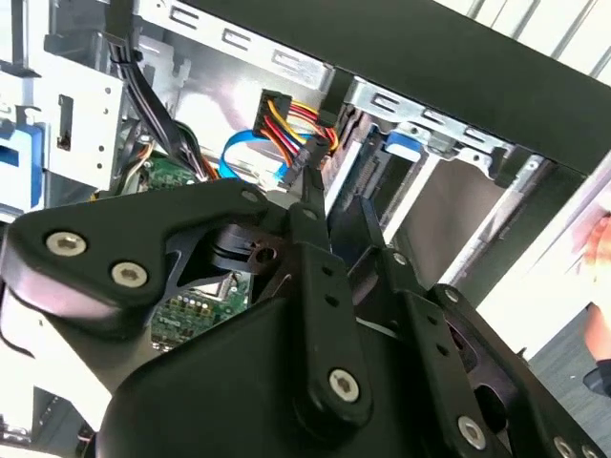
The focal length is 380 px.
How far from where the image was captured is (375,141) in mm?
199

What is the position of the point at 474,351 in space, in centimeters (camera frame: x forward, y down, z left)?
(10.6, 3.6, -4.8)

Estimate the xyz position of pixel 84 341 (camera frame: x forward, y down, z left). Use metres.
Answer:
(0.067, 0.021, 0.040)

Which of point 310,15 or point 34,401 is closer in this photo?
point 310,15

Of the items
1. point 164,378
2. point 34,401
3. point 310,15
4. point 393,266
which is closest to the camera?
point 164,378

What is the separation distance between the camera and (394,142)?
0.182 metres

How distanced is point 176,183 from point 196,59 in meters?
0.113

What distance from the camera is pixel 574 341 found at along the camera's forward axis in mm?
1619

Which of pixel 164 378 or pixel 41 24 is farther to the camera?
pixel 41 24

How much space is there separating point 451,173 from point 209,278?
0.240 meters

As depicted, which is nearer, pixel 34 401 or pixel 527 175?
pixel 527 175

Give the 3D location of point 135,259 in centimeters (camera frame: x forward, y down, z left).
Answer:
(7.4, 0.6, 3.3)

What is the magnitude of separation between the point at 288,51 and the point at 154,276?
11.9cm

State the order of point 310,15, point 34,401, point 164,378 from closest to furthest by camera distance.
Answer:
point 164,378
point 310,15
point 34,401

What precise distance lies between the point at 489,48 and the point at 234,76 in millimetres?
227

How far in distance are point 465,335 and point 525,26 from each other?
30.3 cm

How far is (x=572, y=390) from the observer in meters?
1.806

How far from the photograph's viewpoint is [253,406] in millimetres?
63

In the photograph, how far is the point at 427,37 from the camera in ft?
0.488

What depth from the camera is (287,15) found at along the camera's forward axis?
0.147 meters

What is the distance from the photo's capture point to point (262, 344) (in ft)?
0.246

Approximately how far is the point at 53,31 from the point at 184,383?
0.180 meters

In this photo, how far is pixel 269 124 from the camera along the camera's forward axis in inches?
7.42
